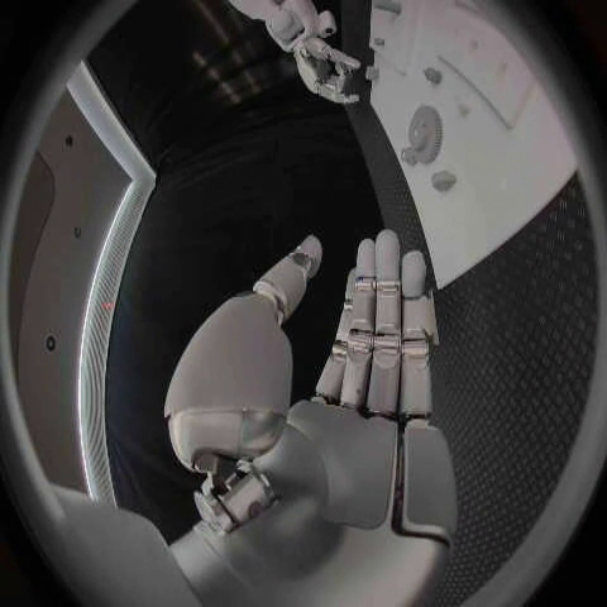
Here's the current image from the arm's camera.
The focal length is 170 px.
From where the camera stands, is pixel [407, 142] or pixel [458, 309] closer?
Answer: Between pixel [407, 142] and pixel [458, 309], the lens is nearest to pixel [458, 309].
how far apart pixel [443, 240] and pixel [430, 157]
(in m)
Answer: The vector from pixel [443, 240] to pixel [430, 157] has a length of 0.086 meters.
Which one is closer up, pixel [441, 244] or pixel [460, 305]?
Answer: Between pixel [441, 244] and pixel [460, 305], the one more in the foreground is pixel [460, 305].
Give the depth of pixel [447, 377] relative to the camera. (in m)
Answer: The range from the camera to pixel [447, 377] is 0.175 meters.
i need the depth for pixel [430, 157]
(in m)
Answer: The camera sees pixel [430, 157] at a depth of 0.149 meters.
Compute the depth of pixel [443, 240] in camera coordinates. (in m)
Answer: The range from the camera to pixel [443, 240] is 0.173 meters.
